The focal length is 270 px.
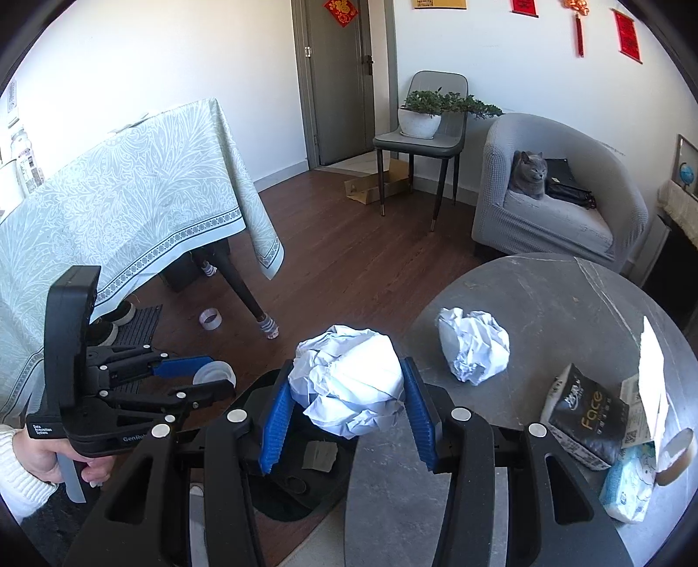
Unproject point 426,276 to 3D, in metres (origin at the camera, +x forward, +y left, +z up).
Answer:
(1.042, -0.314, 0.070)

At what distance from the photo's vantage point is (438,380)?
0.556ft

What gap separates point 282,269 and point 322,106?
1.700 meters

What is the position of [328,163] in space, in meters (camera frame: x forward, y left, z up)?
(2.280, 0.183, 1.217)

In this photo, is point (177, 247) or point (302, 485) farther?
point (302, 485)

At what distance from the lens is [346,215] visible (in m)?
1.471

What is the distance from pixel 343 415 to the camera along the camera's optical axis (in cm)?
9.8

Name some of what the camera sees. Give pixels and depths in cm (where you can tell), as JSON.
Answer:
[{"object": "pale blue tissue pack", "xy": [626, 489]}, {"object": "grey cat", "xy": [529, 175], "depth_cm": 71.4}, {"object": "torn white carton", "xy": [650, 380]}, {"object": "floor", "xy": [210, 319], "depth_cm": 90.9}, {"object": "brown tape roll", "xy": [676, 456]}, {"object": "pale green patterned cloth", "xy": [109, 210]}]

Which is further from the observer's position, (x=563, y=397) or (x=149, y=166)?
(x=149, y=166)

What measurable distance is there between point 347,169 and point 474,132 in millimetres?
1166

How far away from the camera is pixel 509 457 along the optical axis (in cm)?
6.0

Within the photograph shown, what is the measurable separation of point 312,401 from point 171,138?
0.496 m

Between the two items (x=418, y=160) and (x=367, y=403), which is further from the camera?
(x=418, y=160)

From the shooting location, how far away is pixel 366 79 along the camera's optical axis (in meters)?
2.016

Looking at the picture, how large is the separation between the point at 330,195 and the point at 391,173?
0.451 metres

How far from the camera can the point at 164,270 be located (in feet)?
3.202

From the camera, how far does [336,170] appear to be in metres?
2.122

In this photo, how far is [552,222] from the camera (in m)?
0.736
